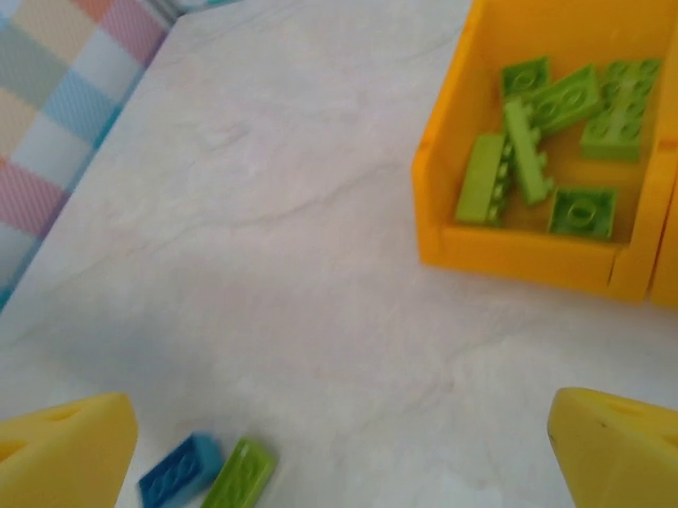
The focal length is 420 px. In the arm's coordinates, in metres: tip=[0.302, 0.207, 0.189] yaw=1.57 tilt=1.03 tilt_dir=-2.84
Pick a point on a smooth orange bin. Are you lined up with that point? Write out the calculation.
Smooth orange bin: at (580, 32)
Spot straight below the gripper: (483, 454)
Offset right in the image ~ 0.109 m
Offset up in the image ~ 0.236 m
Image right, in the arm's axes = (cos(yaw), sin(yaw)) = (cos(1.57), sin(1.57)) = (0.001, 1.000)
Image up, in the arm's axes = (-sin(yaw), cos(yaw)) = (-1.000, 0.001)
Move = offset right * image right + offset up * image up = 0.109 * (0.001, 1.000) + 0.236 * (-1.000, 0.001) = (-0.236, 0.109) m
Goal = tip + move = (0.302, 0.207) + (-0.236, 0.109) = (0.066, 0.316) m
Length of the move = sqrt((-0.236)**2 + 0.109**2) = 0.260 m
Lined up (within 0.02 m)? 0.260 >= 0.02, so no
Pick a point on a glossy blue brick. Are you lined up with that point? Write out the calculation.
Glossy blue brick: at (189, 470)
Spot straight below the gripper: (483, 454)
Offset right in the image ~ -0.201 m
Offset up in the image ~ -0.005 m
Image right, in the arm's axes = (cos(yaw), sin(yaw)) = (cos(1.57), sin(1.57)) = (0.001, 1.000)
Image up, in the arm's axes = (-sin(yaw), cos(yaw)) = (-1.000, 0.001)
Move = offset right * image right + offset up * image up = -0.201 * (0.001, 1.000) + (-0.005) * (-1.000, 0.001) = (0.005, -0.201) m
Goal = tip + move = (0.302, 0.207) + (0.005, -0.201) = (0.307, 0.006) m
Length of the move = sqrt(0.005**2 + (-0.201)**2) = 0.201 m
Lined up (within 0.02 m)? 0.201 >= 0.02, so no
